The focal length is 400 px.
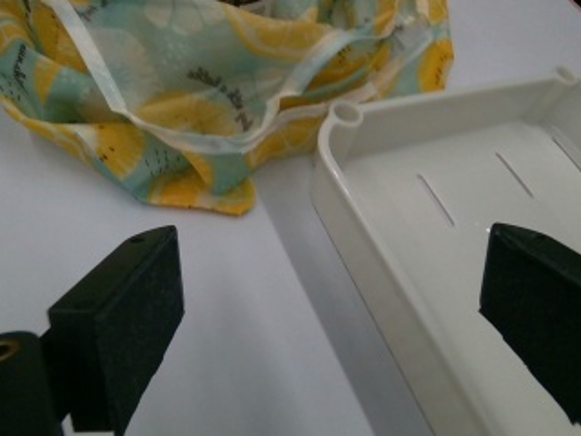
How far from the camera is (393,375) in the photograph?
16.4cm

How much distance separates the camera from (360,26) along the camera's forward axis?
203 millimetres

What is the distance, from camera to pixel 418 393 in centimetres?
15.4

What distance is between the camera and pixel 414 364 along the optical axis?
150mm

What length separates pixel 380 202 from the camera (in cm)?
20.6

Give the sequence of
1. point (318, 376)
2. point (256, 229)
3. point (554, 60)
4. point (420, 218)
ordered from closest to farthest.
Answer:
point (318, 376) < point (256, 229) < point (420, 218) < point (554, 60)

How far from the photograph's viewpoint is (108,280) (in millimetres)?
72

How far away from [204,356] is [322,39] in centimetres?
13.9

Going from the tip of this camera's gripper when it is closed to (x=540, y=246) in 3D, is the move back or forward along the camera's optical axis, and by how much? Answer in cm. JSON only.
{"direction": "back", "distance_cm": 3.1}

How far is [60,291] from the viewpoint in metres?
0.15

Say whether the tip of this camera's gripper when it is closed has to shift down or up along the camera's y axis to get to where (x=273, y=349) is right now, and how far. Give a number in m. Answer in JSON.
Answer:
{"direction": "down", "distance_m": 0.045}

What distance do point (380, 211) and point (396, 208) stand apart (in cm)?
1.0

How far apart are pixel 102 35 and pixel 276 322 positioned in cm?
13.6

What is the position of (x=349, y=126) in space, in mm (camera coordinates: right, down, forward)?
(27, -42, 180)

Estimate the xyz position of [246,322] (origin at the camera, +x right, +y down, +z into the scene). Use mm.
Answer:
(-18, 43, 163)

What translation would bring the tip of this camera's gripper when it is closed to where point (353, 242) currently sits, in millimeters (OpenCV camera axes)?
(16, 2, 56)

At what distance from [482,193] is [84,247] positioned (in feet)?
0.68

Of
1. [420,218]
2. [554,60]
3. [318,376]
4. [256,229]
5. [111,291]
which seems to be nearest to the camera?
[111,291]

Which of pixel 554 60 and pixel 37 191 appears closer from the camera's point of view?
pixel 37 191

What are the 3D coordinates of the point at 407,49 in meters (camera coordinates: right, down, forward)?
(0.068, -0.097, 0.225)

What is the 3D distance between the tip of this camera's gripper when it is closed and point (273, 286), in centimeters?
6.7

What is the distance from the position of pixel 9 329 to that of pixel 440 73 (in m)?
0.24

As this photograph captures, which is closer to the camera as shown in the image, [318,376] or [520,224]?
[318,376]

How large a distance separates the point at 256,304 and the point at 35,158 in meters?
0.12

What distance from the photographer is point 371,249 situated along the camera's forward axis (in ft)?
0.51

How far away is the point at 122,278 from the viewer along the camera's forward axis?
7.2 cm

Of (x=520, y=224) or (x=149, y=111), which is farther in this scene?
(x=520, y=224)
